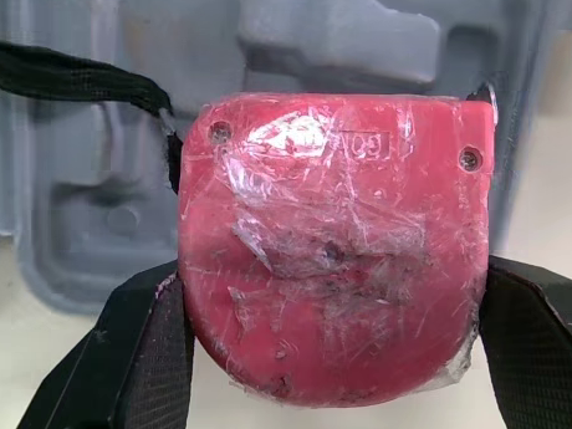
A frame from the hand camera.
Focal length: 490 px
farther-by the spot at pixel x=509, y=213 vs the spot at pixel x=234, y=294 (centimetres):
3
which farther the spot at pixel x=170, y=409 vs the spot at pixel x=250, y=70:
spot at pixel x=250, y=70
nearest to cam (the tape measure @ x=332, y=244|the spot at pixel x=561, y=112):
tape measure @ x=332, y=244
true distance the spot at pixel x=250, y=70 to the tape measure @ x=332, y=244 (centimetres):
5
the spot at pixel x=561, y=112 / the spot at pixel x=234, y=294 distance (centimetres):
10
